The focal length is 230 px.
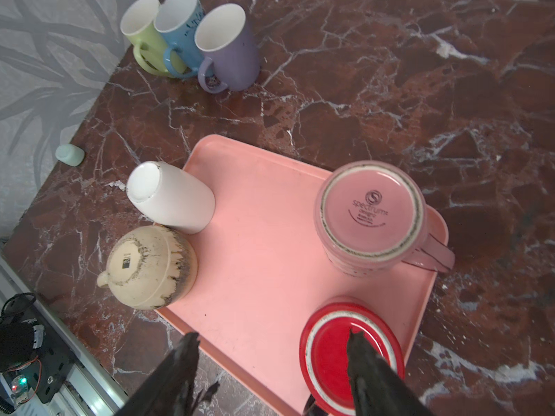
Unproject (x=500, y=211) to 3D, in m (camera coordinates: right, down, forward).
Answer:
(0.249, 0.003, 0.268)

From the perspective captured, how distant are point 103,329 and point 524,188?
59.3cm

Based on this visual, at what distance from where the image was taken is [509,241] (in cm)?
25.8

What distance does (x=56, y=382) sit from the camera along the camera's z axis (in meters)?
0.343

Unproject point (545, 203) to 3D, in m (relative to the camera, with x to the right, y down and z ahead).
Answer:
(0.288, -0.004, 0.260)

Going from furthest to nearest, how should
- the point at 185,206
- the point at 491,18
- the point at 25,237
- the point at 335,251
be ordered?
the point at 25,237
the point at 491,18
the point at 185,206
the point at 335,251

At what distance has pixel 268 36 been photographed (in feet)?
1.473

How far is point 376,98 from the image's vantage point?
1.147 feet

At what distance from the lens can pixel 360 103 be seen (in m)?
0.355

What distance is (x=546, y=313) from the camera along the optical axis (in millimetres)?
234

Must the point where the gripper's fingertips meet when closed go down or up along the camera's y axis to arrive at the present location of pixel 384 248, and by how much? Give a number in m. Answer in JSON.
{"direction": "up", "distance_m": 0.023}

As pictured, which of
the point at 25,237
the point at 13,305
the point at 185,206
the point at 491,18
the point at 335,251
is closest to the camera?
the point at 335,251

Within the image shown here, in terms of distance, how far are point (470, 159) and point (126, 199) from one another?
534 mm

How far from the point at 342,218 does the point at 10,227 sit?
784 mm

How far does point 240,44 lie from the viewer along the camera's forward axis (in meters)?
0.356

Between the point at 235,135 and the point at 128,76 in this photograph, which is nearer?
the point at 235,135

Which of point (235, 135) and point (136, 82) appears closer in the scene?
point (235, 135)

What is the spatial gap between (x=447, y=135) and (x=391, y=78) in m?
0.113

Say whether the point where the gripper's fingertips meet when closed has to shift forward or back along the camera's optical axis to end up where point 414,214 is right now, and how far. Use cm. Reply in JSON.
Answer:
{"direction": "forward", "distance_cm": 8.5}

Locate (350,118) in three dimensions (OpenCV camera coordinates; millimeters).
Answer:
(108, -124, 352)

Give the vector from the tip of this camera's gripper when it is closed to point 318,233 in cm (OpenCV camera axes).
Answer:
(3.6, -3.1, 10.2)

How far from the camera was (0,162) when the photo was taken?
1.639ft

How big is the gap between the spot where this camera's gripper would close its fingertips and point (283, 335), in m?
0.214

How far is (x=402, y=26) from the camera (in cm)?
37.3

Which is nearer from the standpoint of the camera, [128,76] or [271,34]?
[271,34]

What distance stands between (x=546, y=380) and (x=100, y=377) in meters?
0.529

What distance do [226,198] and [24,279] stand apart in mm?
444
